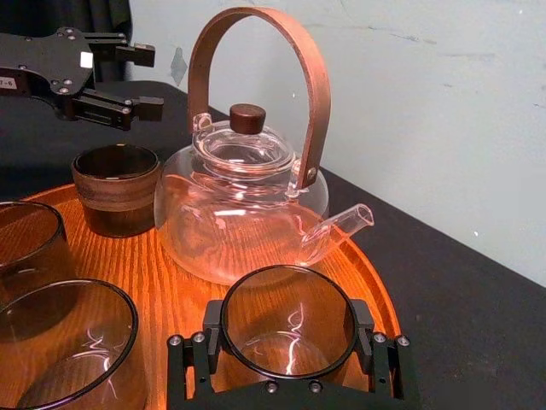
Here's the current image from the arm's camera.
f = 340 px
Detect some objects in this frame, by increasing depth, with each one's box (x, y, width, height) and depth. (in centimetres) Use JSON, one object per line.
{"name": "glass teapot", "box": [154, 8, 220, 276], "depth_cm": 23.1}
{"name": "round wooden tray", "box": [27, 184, 373, 225], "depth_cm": 24.0}
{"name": "brown banded glass cup", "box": [72, 144, 88, 93], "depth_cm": 25.9}

